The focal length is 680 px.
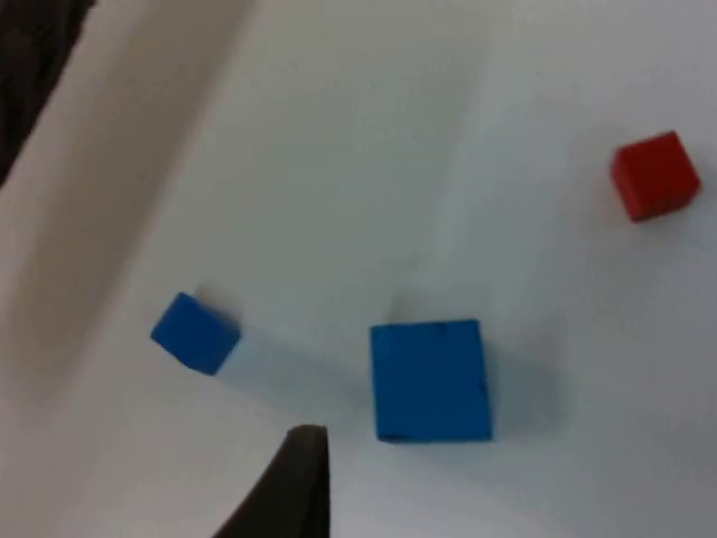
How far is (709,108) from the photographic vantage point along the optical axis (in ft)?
1.16

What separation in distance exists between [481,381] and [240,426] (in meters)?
0.13

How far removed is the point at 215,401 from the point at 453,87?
8.47 inches

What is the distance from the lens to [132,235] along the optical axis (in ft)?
1.29

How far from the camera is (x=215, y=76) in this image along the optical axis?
410 mm

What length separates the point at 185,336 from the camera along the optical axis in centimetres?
34.0

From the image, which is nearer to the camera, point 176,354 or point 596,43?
point 176,354

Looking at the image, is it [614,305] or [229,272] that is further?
[229,272]

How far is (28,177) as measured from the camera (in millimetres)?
414

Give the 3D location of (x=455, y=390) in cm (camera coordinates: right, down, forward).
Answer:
(4.2, 4.3, 29.0)

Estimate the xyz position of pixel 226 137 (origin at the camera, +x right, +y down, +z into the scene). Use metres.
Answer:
(-0.076, -0.088, 0.399)

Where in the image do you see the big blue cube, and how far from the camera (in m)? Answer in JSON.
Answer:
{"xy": [431, 380], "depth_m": 0.293}

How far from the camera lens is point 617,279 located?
340 millimetres

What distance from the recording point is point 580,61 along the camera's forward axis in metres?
0.37

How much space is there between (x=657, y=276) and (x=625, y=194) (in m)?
0.04

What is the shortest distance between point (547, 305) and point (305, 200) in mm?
142

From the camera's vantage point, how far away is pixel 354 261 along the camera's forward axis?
0.37m
